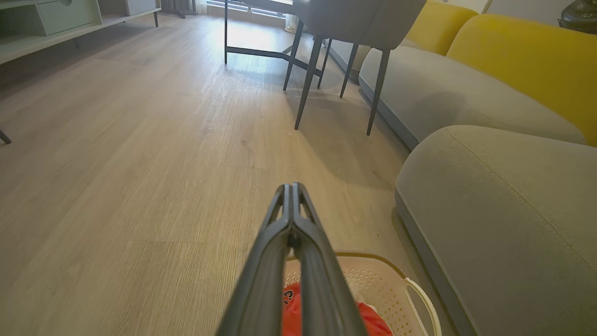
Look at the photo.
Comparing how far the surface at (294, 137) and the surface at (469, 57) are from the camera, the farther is the surface at (469, 57).
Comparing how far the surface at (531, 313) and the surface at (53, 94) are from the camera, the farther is the surface at (53, 94).
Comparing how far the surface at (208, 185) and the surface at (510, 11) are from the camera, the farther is the surface at (510, 11).
